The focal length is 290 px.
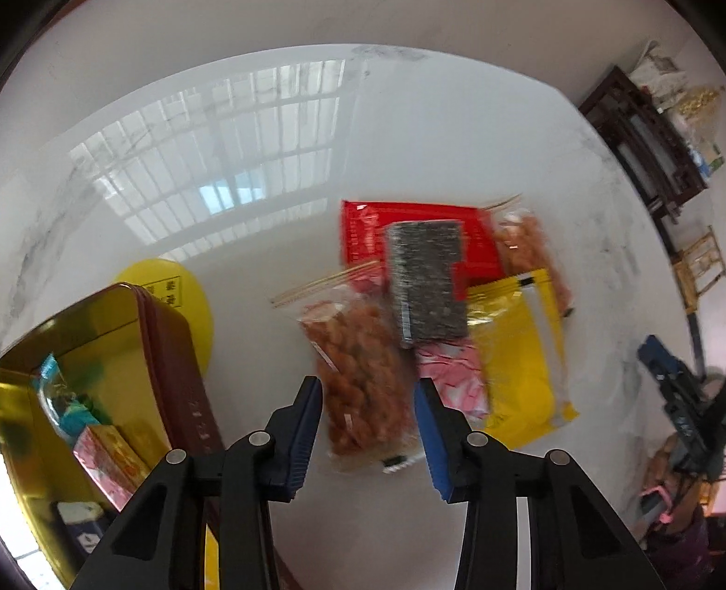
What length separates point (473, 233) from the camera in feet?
0.560

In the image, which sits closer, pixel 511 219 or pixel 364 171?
pixel 511 219

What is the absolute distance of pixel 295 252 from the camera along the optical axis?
0.163 meters

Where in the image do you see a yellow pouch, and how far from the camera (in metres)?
(519, 367), 0.140 metres

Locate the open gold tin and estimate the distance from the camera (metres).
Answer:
(175, 367), 0.101 metres

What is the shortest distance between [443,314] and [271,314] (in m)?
0.089

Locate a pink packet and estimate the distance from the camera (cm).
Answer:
(453, 376), 12.9 cm

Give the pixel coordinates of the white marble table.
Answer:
(458,134)

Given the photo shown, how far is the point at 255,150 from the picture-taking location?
183mm

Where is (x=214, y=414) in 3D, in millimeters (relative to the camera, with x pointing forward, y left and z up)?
(125, 78, -61)

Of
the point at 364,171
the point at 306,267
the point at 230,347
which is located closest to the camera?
the point at 230,347

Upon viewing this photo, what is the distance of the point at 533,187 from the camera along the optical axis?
0.741 ft

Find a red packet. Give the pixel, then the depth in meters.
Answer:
[365,232], 0.162 meters

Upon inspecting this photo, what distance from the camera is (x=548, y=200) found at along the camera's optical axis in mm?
225

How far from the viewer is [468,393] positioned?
12.7cm

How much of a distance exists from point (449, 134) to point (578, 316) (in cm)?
19.6

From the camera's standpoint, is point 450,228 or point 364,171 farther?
point 364,171

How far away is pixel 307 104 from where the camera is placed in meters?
0.209

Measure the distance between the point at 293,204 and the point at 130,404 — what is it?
160 millimetres

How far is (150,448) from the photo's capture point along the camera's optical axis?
11.0 cm

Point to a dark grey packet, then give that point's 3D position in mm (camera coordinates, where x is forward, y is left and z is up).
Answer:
(425, 278), at (128, -29, 7)

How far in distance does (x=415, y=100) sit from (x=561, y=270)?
21.3 centimetres

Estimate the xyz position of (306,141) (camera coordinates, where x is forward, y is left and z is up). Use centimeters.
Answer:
(19.3, 4.3, 11.7)
